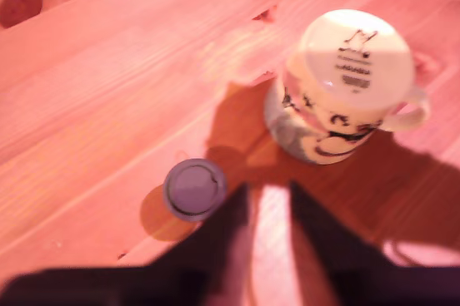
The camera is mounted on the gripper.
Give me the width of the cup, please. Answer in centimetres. 10.9
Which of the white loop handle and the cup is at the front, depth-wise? cup
